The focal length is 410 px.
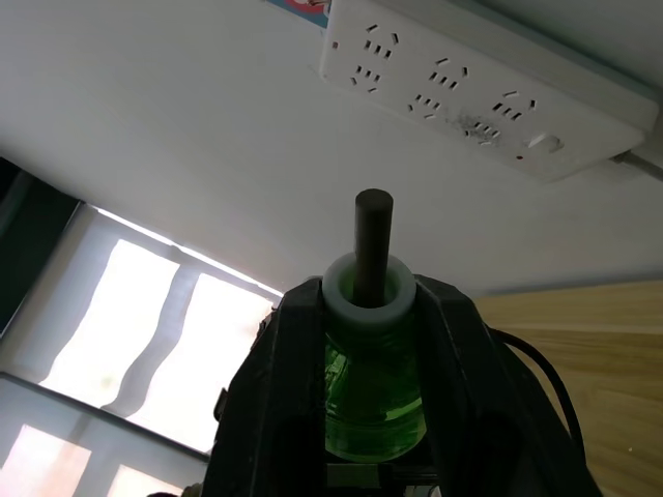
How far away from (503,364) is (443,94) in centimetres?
20.8

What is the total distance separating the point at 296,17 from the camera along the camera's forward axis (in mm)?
264

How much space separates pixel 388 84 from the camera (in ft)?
0.807

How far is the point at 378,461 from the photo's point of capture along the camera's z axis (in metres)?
0.106

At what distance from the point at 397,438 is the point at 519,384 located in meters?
0.049

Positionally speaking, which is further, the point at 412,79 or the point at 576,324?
the point at 576,324

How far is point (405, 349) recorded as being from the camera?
3.56 inches

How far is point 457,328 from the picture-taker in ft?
0.232

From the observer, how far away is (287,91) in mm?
354

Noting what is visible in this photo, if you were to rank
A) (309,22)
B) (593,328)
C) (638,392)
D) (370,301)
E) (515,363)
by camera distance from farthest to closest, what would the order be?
1. (593,328)
2. (638,392)
3. (309,22)
4. (370,301)
5. (515,363)

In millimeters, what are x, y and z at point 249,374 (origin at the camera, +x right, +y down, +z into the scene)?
(-13, 20, 66)

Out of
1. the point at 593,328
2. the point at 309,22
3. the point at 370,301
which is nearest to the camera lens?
the point at 370,301

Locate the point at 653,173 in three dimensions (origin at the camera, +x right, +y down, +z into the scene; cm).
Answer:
(22.1, -5.3, 27.3)

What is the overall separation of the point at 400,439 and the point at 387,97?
21.5 cm

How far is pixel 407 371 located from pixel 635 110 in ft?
0.682

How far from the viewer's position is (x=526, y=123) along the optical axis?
0.233 metres

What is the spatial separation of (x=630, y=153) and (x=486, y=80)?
0.434 feet

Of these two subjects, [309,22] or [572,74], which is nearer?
[572,74]

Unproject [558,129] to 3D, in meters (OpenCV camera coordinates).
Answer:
(0.130, -0.068, 0.227)

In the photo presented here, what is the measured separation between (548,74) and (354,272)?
0.180 metres

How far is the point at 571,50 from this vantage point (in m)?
0.207

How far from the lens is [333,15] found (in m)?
0.214

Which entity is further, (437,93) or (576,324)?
(576,324)
